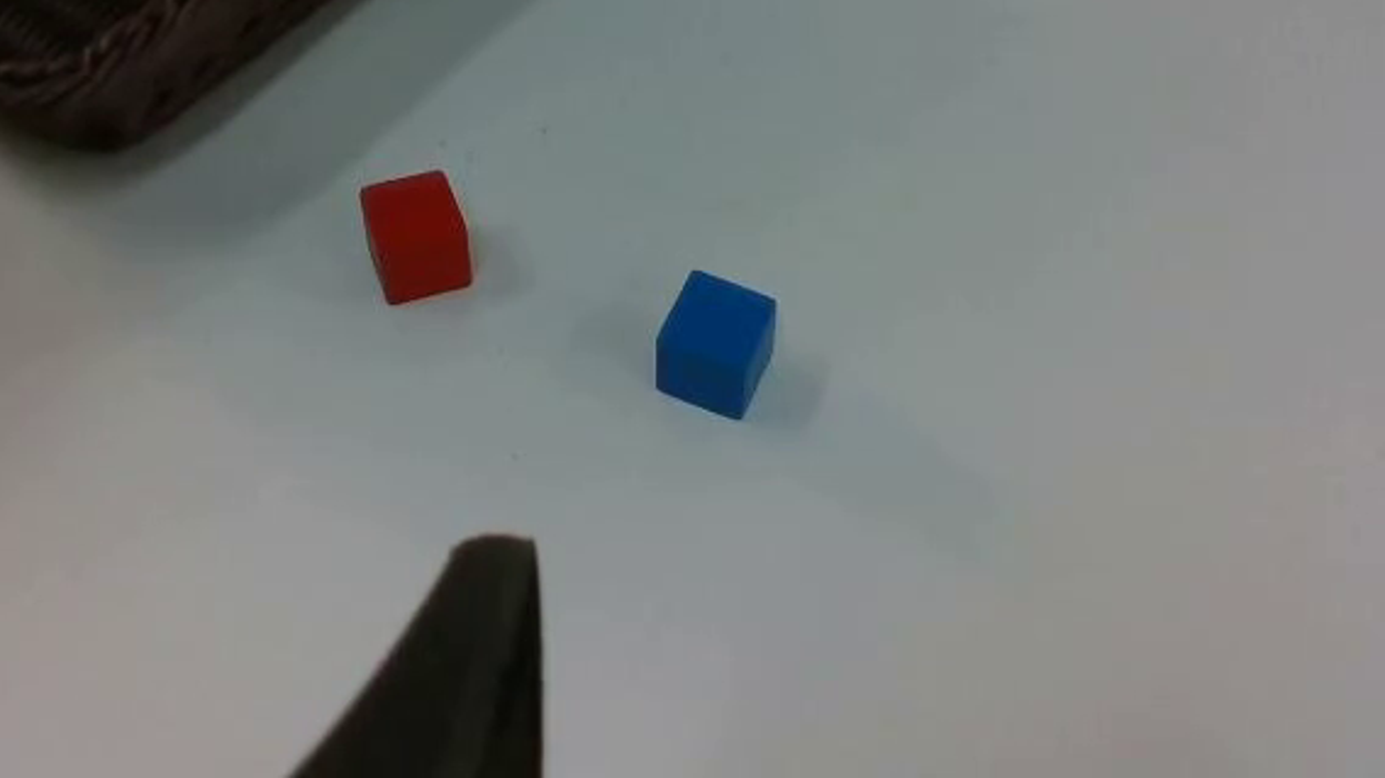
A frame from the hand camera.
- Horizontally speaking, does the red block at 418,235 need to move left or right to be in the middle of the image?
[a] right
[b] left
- [a] right
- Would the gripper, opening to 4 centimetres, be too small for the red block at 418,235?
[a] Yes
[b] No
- [b] No
